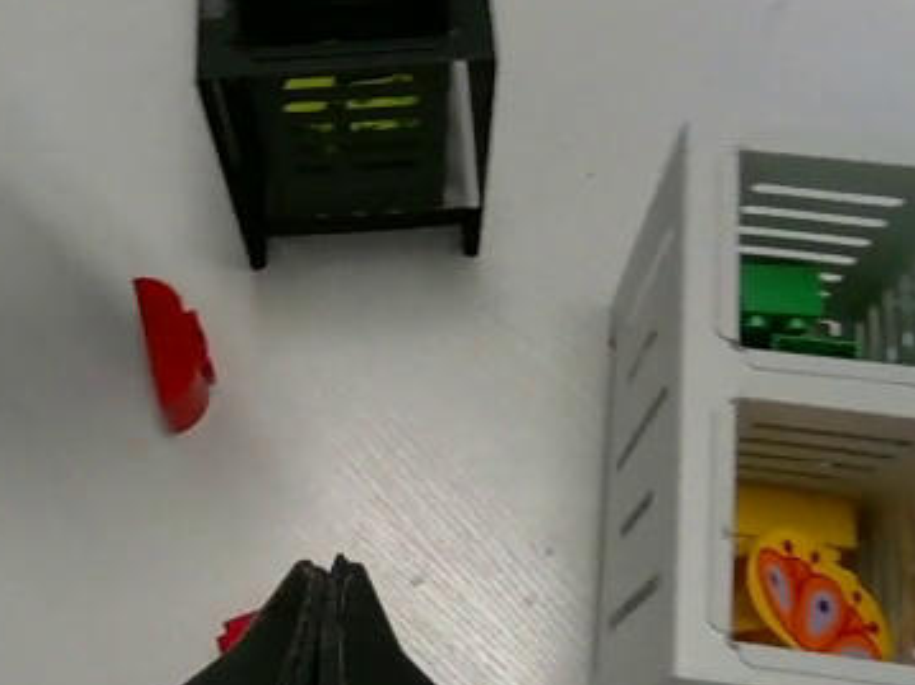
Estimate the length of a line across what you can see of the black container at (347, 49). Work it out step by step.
Physical size ~ 10.3 cm
Edges: (200, 57), (493, 57)
Size in pixels = 493 - 200 = 293 px
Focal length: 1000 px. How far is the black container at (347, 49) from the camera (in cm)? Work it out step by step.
Distance from the camera = focal length * physical size / size in pixels = 1000 * 10.3 / 293 = 35.2 cm
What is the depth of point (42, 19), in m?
0.528
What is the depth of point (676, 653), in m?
0.275
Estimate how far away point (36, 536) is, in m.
0.431
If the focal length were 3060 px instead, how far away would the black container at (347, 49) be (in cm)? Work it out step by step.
Distance from the camera = focal length * physical size / size in pixels = 3060 * 10.3 / 293 = 107.6 cm
